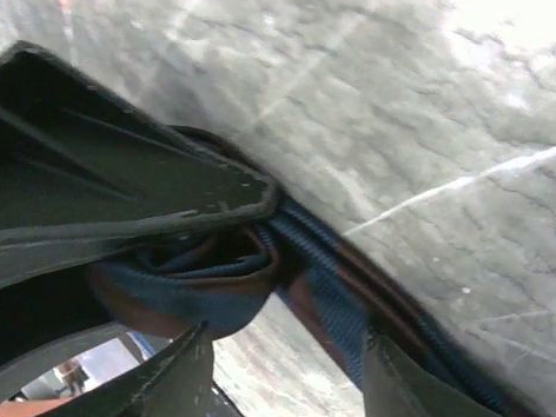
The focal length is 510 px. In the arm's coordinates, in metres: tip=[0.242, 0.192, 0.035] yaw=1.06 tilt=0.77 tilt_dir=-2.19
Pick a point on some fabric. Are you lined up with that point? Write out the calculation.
Fabric: pixel (190, 282)
Spot straight below the gripper: (329, 301)
Offset right in the image ≈ -0.025 m
Offset up in the image ≈ 0.016 m
Image right, in the arm's axes = (cos(yaw), sin(yaw)) = (cos(1.06), sin(1.06)) = (0.489, 0.872)
Image up, in the arm's axes = (-sin(yaw), cos(yaw)) = (-0.872, 0.489)
Move = offset right × image right + offset up × image up = -0.025 × (0.489, 0.872) + 0.016 × (-0.872, 0.489) = (-0.026, -0.014) m
Target = tip + move = (0.242, 0.192) + (-0.026, -0.014) = (0.216, 0.178) m
Distance to move = √((-0.026)² + (-0.014)²) = 0.030 m
Lined up (within 0.02 m)? 0.030 ≥ 0.02, so no
